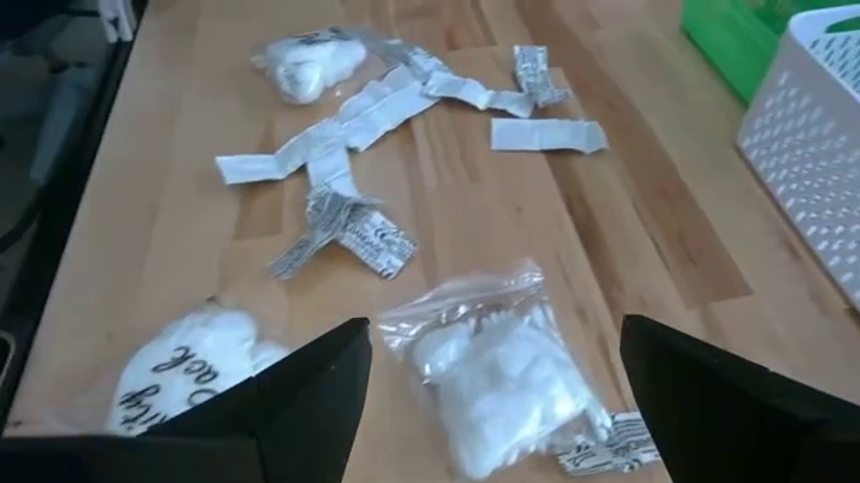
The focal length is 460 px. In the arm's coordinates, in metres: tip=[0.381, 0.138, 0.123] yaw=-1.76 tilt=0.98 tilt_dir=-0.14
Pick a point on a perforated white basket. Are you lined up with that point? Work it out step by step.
Perforated white basket: pixel (821, 143)
Spot straight below the gripper: (498, 439)
Error right in the picture ≈ 0.190 m
Error up in the picture ≈ 0.153 m
Picture right, in the arm's axes = (cos(yaw), sin(yaw)) = (cos(-1.76), sin(-1.76)) = (-0.188, -0.982)
Picture up, in the arm's axes = (-sin(yaw), cos(yaw)) = (0.982, -0.188)
Move = error right * picture right + error up * picture up = 0.190 * (-0.188, -0.982) + 0.153 * (0.982, -0.188) = (0.115, -0.215) m
Goal = tip + move = (0.381, 0.138) + (0.115, -0.215) = (0.496, -0.077) m
Length of the move = sqrt(0.115^2 + (-0.215)^2) = 0.244 m
Lined up (within 0.02 m)? 0.244 >= 0.02, so no
